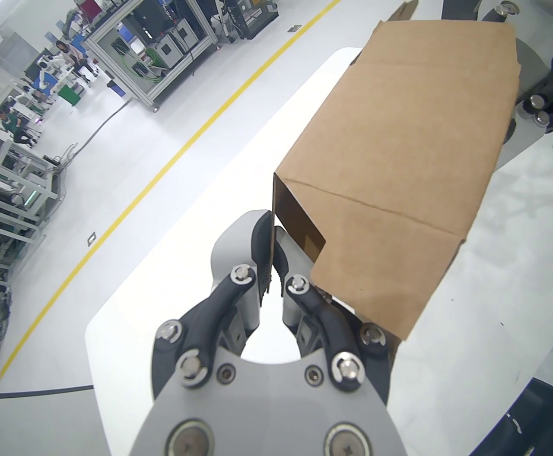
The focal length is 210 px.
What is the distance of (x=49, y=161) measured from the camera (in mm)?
3341

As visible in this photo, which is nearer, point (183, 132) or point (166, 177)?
point (166, 177)

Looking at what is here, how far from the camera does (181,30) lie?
224.1cm

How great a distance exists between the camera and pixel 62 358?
1.592m

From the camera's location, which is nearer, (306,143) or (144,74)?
(306,143)

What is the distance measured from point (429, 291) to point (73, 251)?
302.2 centimetres

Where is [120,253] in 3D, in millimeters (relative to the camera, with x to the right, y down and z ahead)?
(-1289, 196, 1739)

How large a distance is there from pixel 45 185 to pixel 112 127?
1.302 m

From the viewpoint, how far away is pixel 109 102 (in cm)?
371.8

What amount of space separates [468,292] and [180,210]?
1685mm

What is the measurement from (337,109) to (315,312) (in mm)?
97

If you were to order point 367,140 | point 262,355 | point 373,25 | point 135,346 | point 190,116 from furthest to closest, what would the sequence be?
1. point 190,116
2. point 373,25
3. point 135,346
4. point 262,355
5. point 367,140

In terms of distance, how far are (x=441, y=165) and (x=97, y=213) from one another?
2.890 meters

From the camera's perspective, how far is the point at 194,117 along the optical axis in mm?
2080

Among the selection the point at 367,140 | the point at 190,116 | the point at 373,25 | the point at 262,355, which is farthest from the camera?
the point at 190,116

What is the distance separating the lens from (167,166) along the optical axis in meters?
1.926

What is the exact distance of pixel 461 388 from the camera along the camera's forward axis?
203mm

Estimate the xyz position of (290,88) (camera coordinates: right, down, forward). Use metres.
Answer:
(0.171, -1.151, 1.634)

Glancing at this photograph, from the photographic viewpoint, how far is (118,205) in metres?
2.054

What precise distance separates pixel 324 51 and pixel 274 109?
0.704 meters

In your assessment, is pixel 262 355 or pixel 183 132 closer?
pixel 262 355

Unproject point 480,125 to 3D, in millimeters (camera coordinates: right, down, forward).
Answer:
(82, -41, 74)

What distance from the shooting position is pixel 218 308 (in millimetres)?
76
